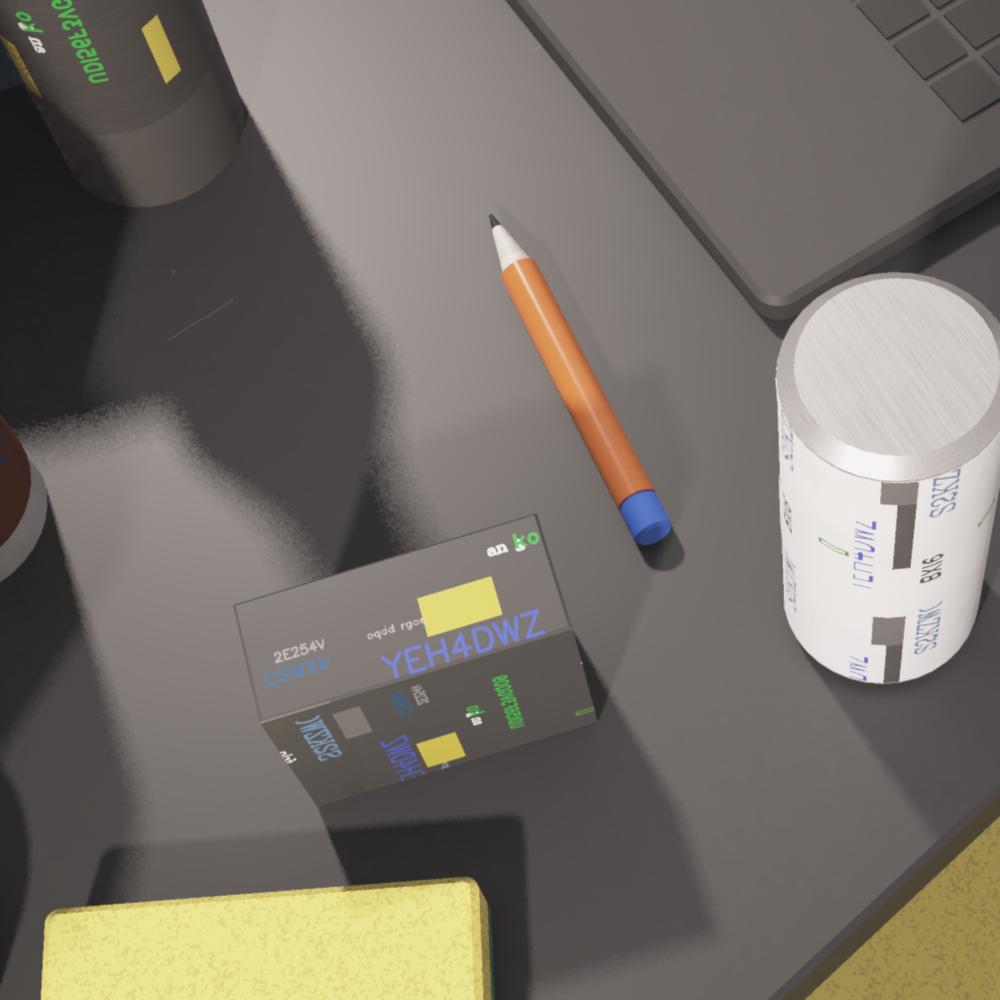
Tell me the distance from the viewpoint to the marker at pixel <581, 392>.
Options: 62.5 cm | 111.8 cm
62.5 cm
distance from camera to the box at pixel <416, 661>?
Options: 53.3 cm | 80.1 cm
53.3 cm
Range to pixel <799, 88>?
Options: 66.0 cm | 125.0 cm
66.0 cm
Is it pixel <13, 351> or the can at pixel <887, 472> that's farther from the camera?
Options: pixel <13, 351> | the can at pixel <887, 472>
pixel <13, 351>
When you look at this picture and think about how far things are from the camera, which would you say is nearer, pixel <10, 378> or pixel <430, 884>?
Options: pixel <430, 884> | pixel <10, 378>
pixel <430, 884>
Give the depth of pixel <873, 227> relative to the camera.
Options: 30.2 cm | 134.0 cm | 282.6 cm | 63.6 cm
63.6 cm
